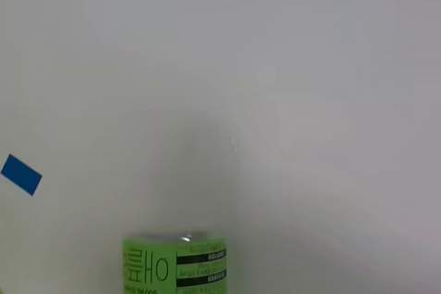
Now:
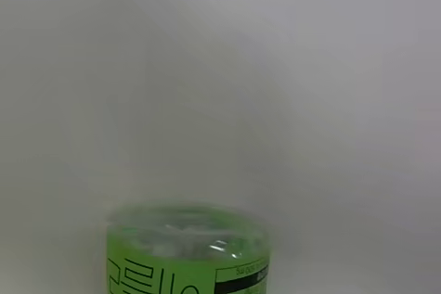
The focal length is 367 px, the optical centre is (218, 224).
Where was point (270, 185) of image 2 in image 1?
[233, 212]
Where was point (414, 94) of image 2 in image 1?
[318, 142]
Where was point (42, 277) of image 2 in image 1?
[92, 290]
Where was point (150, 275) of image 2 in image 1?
[140, 255]
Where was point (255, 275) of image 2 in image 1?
[206, 255]
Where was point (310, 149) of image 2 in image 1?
[256, 185]
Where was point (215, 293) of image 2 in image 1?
[177, 263]
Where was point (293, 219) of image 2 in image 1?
[251, 233]
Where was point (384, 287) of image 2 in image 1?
[325, 278]
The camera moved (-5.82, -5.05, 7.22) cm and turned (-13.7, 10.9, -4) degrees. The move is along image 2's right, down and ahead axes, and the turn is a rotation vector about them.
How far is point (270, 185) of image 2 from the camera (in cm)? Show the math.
Same point in image 1: (233, 212)
Lens distortion: small
Without the rotation = (233, 212) rotated by (13.7, -10.9, 4) degrees = (166, 120)
Disparity in x = 166 - 270 = -104 px
Pixels from centre = 166 - 218 = -52 px
Depth = (focal length * move right - pixels from centre * move ahead) / disparity = (367 * (-5.82) - (-52) * 7.22) / (-104) = (-2135.94 - (-375.44)) / (-104) = -1760.5 / (-104) = 16.9 cm
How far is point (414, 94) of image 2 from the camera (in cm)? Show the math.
Same point in image 1: (318, 142)
Lens distortion: small
Without the rotation = (318, 142) rotated by (13.7, -10.9, 4) degrees = (260, 53)
Disparity in x = 260 - 414 = -154 px
Pixels from centre = 260 - 218 = 42 px
Depth = (focal length * move right - pixels from centre * move ahead) / disparity = (367 * (-5.82) - 42 * 7.22) / (-154) = (-2135.94 - 303.24) / (-154) = -2439.18 / (-154) = 15.8 cm
